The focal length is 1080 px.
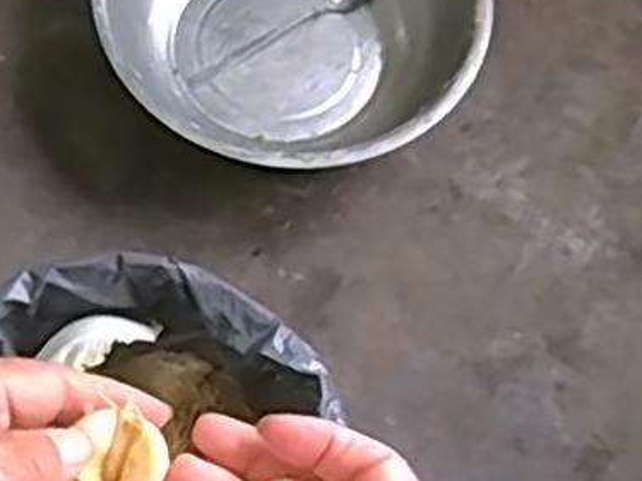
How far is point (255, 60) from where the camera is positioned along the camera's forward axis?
844 millimetres

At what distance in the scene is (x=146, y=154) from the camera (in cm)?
79.9

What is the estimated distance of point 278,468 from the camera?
0.349 m

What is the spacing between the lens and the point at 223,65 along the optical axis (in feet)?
2.746

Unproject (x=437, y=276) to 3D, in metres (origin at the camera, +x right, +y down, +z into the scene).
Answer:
(0.082, 0.026, 0.805)

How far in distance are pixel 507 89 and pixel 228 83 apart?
0.217 metres

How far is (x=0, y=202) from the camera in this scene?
77.6 centimetres

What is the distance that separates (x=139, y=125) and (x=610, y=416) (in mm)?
395

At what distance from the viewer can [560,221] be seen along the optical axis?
0.839 m

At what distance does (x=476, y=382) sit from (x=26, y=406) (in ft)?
1.656

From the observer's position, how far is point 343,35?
86.6cm

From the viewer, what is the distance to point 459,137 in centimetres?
84.7

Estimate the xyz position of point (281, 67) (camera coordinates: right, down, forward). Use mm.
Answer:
(-32, -135, 848)

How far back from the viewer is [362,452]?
342mm

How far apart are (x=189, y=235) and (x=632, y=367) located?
0.327 meters

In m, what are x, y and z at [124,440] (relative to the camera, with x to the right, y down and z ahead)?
(-0.062, 0.063, 0.333)

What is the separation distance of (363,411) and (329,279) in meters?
0.098

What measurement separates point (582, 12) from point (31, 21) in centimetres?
44.1
